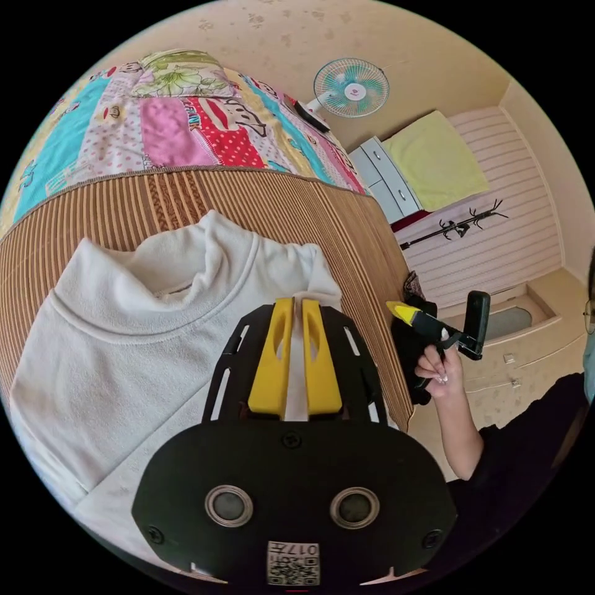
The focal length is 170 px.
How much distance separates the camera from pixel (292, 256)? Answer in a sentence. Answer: The distance from the camera to pixel (292, 256) is 23.4 cm.
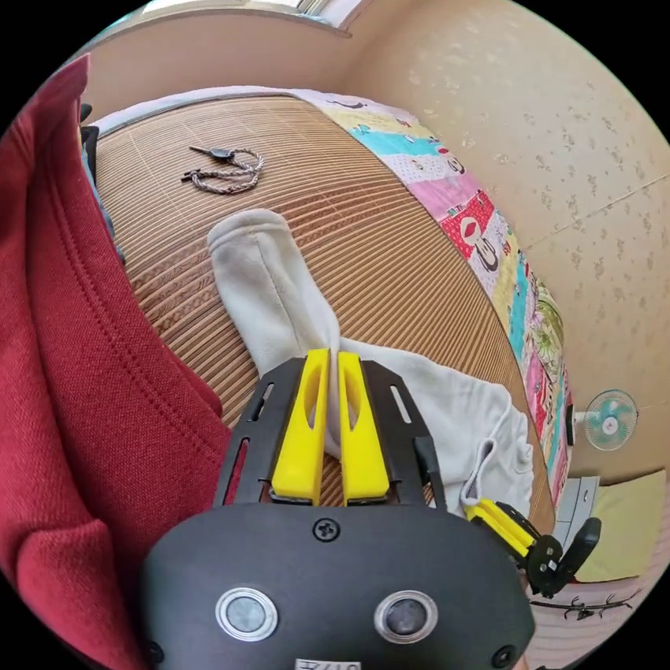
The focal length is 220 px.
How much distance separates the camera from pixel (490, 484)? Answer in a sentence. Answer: The distance from the camera to pixel (490, 484) is 31.5 cm.
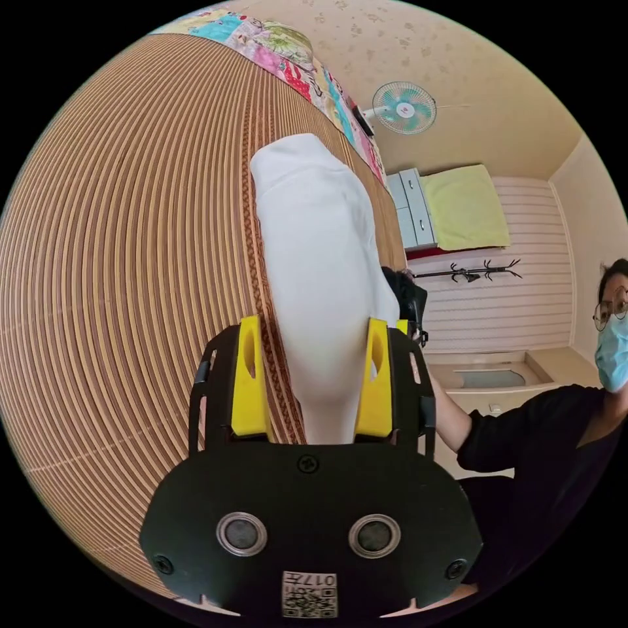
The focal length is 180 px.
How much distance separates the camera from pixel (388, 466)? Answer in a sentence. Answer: The distance from the camera to pixel (388, 466) is 4.4 cm.
